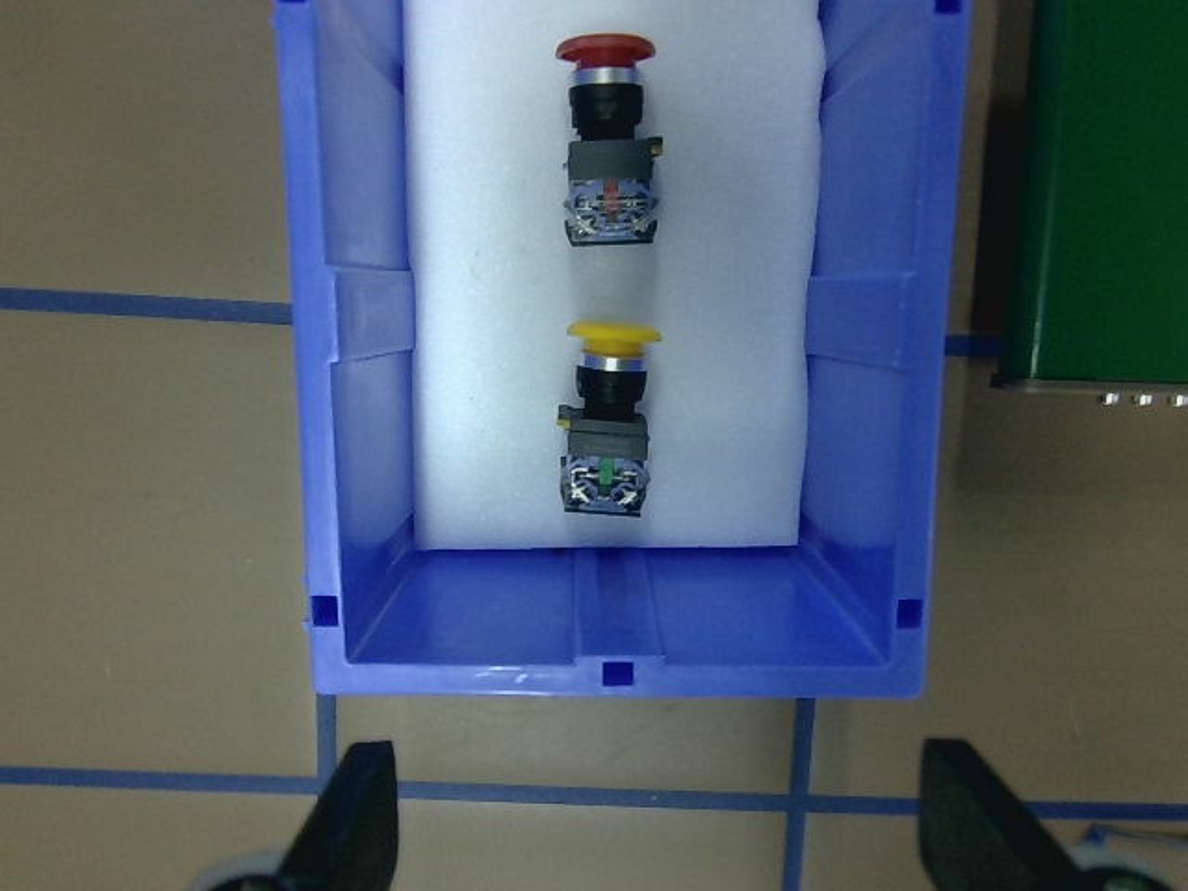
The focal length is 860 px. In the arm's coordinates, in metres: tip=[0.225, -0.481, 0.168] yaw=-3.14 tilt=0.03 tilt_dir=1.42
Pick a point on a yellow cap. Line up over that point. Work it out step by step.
Yellow cap: pixel (620, 342)
Spot straight below the gripper: (630, 521)
Gap right in the image ≈ -0.004 m
Gap up in the image ≈ 0.075 m
Image right, in the arm's axes = (cos(yaw), sin(yaw)) = (cos(-3.14), sin(-3.14)) = (-1.000, -0.002)
Image up, in the arm's axes = (-sin(yaw), cos(yaw)) = (0.002, -1.000)
Move = gap right × image right + gap up × image up = -0.004 × (-1.000, -0.002) + 0.075 × (0.002, -1.000) = (0.004, -0.075) m
Goal = tip + move = (0.225, -0.481) + (0.004, -0.075) = (0.229, -0.556) m
Length of the move = √(0.004² + (-0.075)²) = 0.075 m
Lined up to begin with (within 0.02 m)? 0.075 ≥ 0.02, so no
